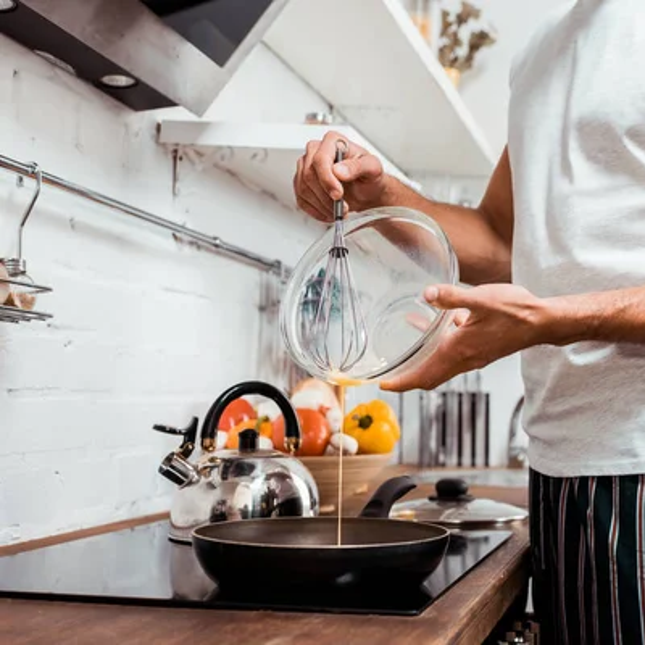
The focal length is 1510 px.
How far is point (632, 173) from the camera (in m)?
1.677
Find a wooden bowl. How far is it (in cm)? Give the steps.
Location: (352, 476)
Opposite edges: (316, 482), (389, 461)
Span in pixels = sqrt((389 - 316)^2 + (482 - 461)^2) = 76 px
Real span: about 11.1 cm
Distance from the camera = focal length * real span / span in pixels = 1510 * 11.1 / 76 = 220.5 cm
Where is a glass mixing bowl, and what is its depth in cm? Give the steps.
Location: (379, 292)
Opposite edges: (302, 368), (439, 226)
Span in pixels = sqrt((439 - 302)^2 + (368 - 226)^2) = 197 px
Real span: about 21.8 cm
Distance from the camera = focal length * real span / span in pixels = 1510 * 21.8 / 197 = 167.1 cm
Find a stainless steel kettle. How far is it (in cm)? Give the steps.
Location: (236, 471)
Opposite edges: (176, 491), (294, 457)
Span in pixels = sqrt((294 - 176)^2 + (491 - 457)^2) = 123 px
Real span: about 14.4 cm
Distance from the camera = focal length * real span / span in pixels = 1510 * 14.4 / 123 = 176.8 cm
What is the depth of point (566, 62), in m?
1.784
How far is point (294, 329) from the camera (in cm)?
165.1
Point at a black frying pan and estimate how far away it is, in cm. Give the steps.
Location: (318, 549)
Opposite edges: (195, 555), (447, 539)
Span in pixels = sqrt((447 - 195)^2 + (555 - 539)^2) = 253 px
Real span: about 23.8 cm
Distance from the camera = focal length * real span / span in pixels = 1510 * 23.8 / 253 = 142.0 cm
